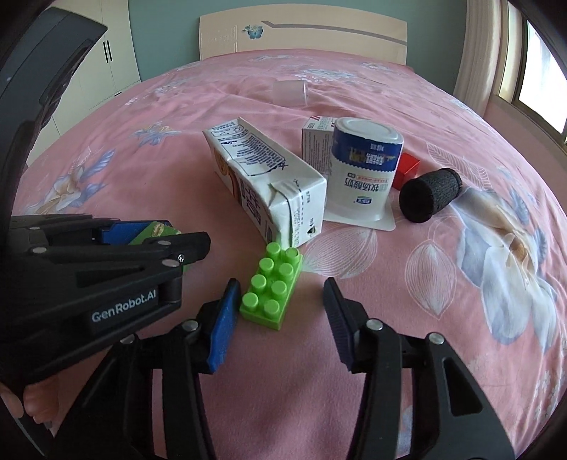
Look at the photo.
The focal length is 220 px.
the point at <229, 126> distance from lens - 169 mm
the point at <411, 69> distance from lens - 1155 mm
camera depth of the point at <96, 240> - 98 mm
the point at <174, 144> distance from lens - 234 mm
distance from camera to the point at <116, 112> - 473 mm
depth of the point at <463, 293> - 100 mm
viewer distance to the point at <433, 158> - 206 mm
